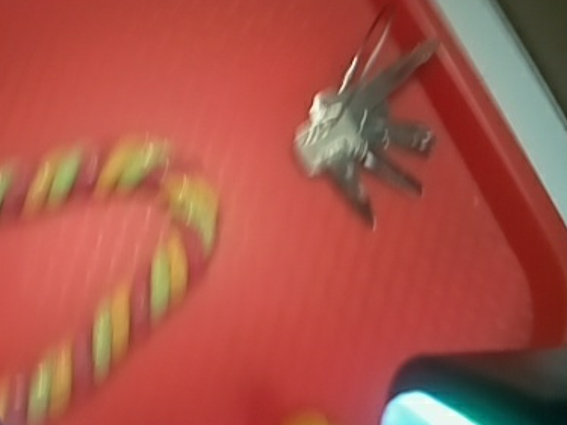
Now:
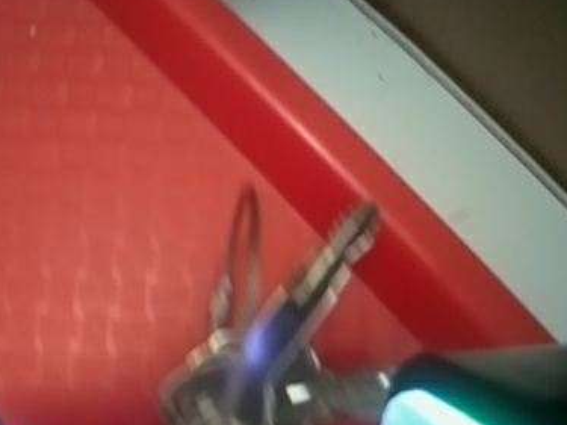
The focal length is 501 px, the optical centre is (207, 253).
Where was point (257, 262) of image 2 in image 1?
[370, 63]
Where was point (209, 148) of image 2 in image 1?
[359, 1]
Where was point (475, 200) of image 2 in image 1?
[493, 70]
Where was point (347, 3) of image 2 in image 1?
out of view
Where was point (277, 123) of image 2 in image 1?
out of view
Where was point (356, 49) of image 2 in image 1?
out of view
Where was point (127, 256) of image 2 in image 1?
[306, 42]
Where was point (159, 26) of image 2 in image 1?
out of view
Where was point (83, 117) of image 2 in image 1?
out of view
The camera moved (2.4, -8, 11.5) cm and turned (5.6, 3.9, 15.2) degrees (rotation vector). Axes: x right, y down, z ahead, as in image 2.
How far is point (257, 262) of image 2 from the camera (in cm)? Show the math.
In image 1: (370, 63)
Lens distortion: small
Corrected for the turn = (370, 63) rotated by (-5.6, -3.9, -15.2) degrees = (282, 90)
Shift in y = 90 - 262 = -172 px
Pixels from centre = 90 - 253 = -163 px
Depth = (focal length · move down - pixels from centre · move ahead) / shift = (501 · (-8) - (-163) · 11.5) / (-172) = (-4008 - (-1874.5)) / (-172) = -2133.5 / (-172) = 12.4 cm
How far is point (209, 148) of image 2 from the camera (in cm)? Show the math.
In image 1: (359, 1)
Lens distortion: too large to triangulate
Depth ≈ 12.2 cm
